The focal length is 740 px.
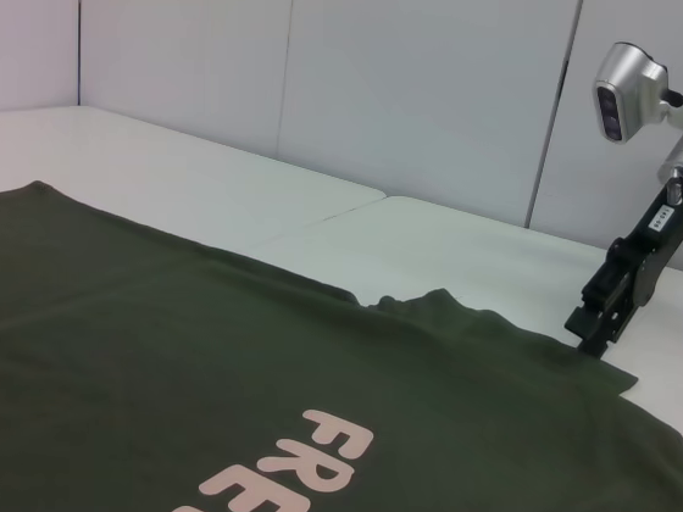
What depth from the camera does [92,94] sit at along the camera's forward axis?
1195 mm

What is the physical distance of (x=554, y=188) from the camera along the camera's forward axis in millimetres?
887

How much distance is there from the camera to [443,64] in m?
0.916

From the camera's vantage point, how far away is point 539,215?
2.962ft

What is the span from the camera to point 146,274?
2.024ft

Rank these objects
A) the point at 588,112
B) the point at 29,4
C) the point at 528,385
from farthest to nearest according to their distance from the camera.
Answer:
the point at 29,4 → the point at 588,112 → the point at 528,385

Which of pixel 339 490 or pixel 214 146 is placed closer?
pixel 339 490

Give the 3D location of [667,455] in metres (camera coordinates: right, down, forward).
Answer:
(0.197, 0.121, 0.456)

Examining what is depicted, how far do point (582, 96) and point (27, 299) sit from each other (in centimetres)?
62.2

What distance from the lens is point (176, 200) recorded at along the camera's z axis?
0.827 m

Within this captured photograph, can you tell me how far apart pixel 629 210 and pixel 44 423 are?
26.62 inches

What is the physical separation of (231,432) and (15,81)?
858mm

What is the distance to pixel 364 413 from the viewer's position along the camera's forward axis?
1.522 feet

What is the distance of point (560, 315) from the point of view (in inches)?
26.35

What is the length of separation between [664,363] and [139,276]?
1.407ft

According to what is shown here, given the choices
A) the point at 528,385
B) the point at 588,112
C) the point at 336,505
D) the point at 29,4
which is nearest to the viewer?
the point at 336,505

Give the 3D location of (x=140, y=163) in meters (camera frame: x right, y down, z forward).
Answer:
(-0.254, -0.117, 0.943)

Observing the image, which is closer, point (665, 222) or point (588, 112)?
point (665, 222)

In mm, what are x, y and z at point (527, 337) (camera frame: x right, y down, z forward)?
(147, 64, 590)

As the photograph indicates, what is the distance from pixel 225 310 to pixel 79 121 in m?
0.652

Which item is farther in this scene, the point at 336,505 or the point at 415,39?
the point at 415,39

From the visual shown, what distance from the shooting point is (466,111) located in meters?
0.917

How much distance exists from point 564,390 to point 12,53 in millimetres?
920
